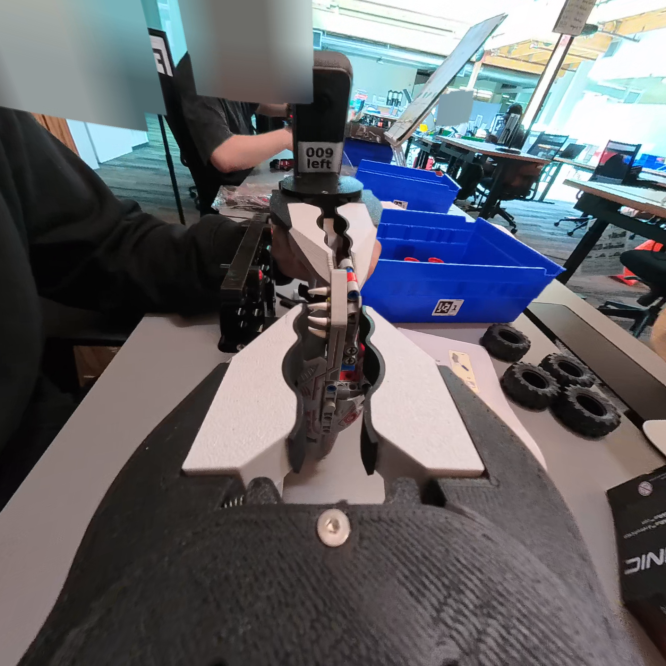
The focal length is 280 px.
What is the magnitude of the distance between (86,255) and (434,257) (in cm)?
54.9

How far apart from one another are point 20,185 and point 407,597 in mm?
398

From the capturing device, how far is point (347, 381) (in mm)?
168

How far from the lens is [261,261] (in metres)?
0.151

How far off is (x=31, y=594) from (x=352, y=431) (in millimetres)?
225

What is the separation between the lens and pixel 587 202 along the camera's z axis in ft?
5.542

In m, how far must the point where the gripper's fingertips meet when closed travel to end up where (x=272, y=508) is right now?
0.112

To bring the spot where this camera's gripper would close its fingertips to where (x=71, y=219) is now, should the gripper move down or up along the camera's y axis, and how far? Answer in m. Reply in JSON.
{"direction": "up", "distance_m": 0.104}

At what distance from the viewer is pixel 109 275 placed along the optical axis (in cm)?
32.3

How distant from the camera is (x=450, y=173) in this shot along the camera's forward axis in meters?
3.653

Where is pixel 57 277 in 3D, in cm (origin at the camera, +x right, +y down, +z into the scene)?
(-30.6, -6.1, 31.0)

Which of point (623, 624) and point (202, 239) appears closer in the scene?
point (623, 624)

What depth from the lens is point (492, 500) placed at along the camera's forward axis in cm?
5.7

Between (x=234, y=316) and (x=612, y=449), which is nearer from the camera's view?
(x=234, y=316)

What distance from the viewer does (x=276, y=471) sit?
0.233 ft

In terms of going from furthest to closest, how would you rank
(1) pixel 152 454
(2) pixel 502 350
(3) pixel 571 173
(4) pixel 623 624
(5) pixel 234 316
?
(3) pixel 571 173
(2) pixel 502 350
(4) pixel 623 624
(5) pixel 234 316
(1) pixel 152 454

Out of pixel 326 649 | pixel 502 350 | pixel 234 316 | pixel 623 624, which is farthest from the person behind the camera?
pixel 502 350

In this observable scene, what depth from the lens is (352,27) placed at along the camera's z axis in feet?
15.251

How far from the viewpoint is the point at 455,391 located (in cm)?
8.3

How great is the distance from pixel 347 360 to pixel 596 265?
9.579 ft

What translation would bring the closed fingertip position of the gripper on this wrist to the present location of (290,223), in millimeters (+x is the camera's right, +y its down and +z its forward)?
(-30, -63, 46)

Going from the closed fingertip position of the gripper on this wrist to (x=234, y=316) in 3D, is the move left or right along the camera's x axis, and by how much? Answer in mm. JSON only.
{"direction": "left", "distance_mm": 44}

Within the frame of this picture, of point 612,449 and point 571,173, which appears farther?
point 571,173

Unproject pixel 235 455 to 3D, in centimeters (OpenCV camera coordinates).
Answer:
(-2.3, 2.9, 6.6)

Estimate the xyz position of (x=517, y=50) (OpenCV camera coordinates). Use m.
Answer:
(3.096, -4.747, 4.701)

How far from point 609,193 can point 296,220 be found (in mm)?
2121

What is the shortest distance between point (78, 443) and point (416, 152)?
592.6 cm
